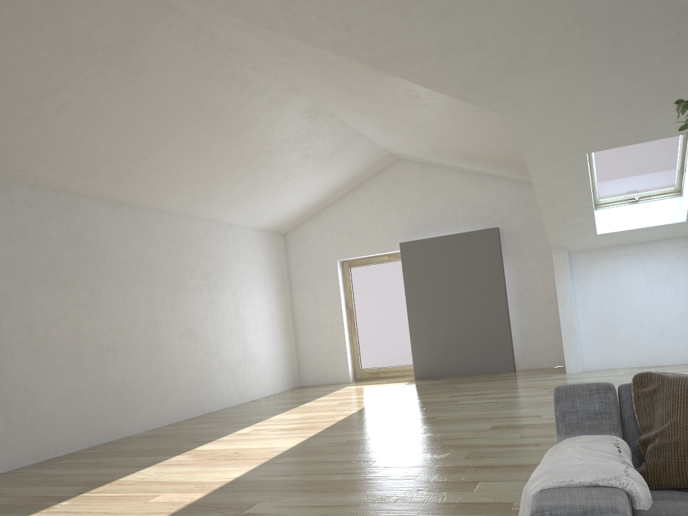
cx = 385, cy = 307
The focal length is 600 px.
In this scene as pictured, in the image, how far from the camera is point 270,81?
6.33 m

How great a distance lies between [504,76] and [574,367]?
172 inches

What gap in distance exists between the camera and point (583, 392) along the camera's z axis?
201cm

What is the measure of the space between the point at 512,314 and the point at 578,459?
806 cm

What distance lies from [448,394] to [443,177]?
13.2ft

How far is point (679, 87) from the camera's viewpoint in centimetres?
528

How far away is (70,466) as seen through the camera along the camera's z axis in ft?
17.7

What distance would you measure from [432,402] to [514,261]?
3438 millimetres

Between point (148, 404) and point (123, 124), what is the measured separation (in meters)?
3.29

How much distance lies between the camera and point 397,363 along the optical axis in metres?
10.3

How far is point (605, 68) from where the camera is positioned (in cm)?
510

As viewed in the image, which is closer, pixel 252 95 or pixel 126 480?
pixel 126 480

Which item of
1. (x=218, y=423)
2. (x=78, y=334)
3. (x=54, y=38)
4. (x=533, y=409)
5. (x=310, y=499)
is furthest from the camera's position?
(x=218, y=423)

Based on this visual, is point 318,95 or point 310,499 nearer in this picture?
point 310,499

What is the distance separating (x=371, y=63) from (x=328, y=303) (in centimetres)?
587

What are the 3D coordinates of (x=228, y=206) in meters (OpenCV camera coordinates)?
(-2.29, -1.47, 8.67)

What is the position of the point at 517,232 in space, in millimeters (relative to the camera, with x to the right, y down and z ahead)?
(2071, -1184, 9373)

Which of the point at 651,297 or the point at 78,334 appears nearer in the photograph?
the point at 78,334

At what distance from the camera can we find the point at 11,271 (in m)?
5.75

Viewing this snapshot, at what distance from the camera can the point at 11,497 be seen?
440 cm

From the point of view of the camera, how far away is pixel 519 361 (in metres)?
9.39

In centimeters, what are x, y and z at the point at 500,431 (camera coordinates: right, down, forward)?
(93, 100, 481)

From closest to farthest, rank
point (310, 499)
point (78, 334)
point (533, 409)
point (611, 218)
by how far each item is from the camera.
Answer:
point (310, 499) < point (533, 409) < point (78, 334) < point (611, 218)
